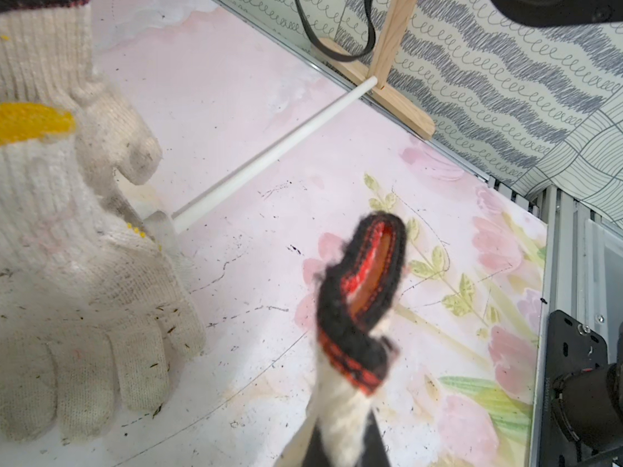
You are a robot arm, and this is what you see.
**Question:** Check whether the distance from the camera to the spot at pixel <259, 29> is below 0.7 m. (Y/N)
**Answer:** Y

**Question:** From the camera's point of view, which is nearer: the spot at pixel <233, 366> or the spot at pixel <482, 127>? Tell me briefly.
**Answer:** The spot at pixel <233, 366>, I think.

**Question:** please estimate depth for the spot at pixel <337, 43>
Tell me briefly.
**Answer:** About 0.560 m.

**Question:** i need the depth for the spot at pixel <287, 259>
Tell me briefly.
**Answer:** Looks like 0.360 m.

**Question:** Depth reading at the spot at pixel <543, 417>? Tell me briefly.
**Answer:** Maybe 0.347 m.

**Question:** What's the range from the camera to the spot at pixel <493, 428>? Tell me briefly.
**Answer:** Around 0.335 m.

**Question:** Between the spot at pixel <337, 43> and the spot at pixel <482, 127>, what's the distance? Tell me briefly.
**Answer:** They're about 0.249 m apart.

